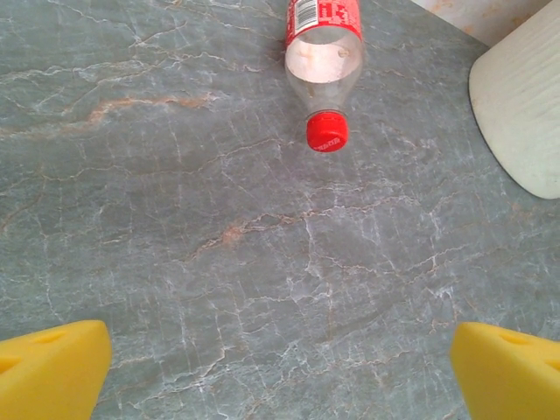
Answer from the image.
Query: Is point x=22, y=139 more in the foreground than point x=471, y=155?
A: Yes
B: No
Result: A
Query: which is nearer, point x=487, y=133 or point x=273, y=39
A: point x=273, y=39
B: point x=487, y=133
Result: A
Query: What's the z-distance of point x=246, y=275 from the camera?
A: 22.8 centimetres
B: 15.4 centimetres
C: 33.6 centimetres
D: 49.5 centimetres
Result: A
